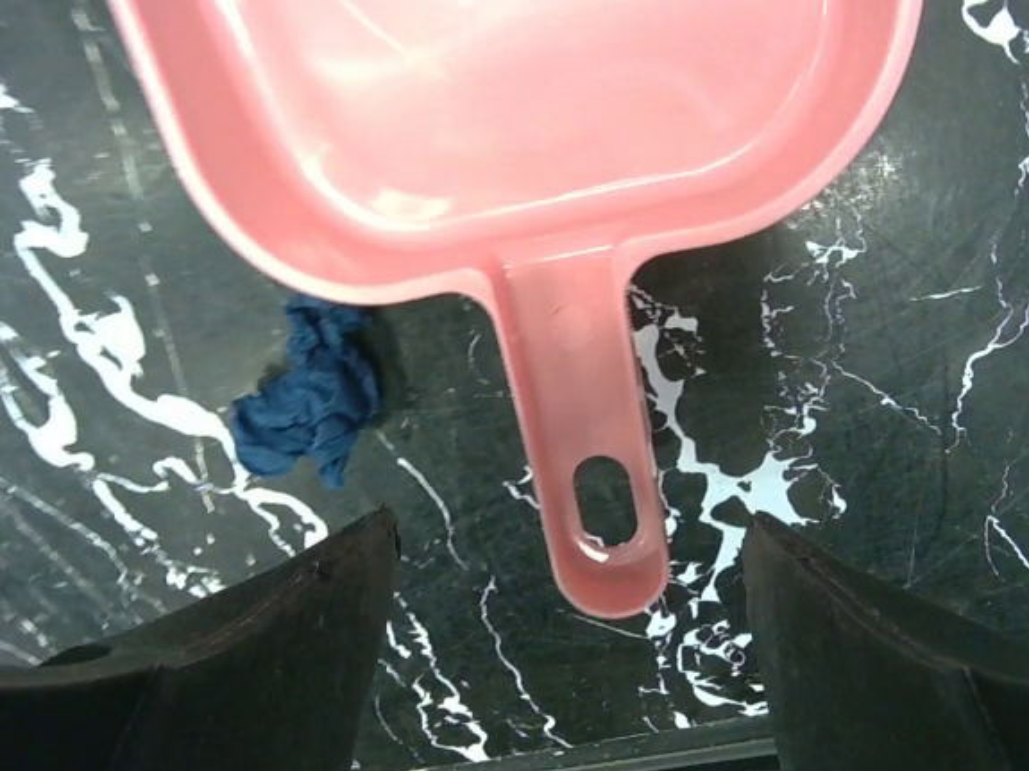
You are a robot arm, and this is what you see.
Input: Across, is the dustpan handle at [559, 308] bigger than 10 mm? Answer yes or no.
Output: Yes.
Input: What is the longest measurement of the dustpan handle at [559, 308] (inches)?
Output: 3.2 in.
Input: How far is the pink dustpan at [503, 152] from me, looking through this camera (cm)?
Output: 15.7 cm.
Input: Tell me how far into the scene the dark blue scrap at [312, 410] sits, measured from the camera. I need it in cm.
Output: 17.8 cm.
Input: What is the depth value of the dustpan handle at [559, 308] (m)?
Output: 0.142 m.
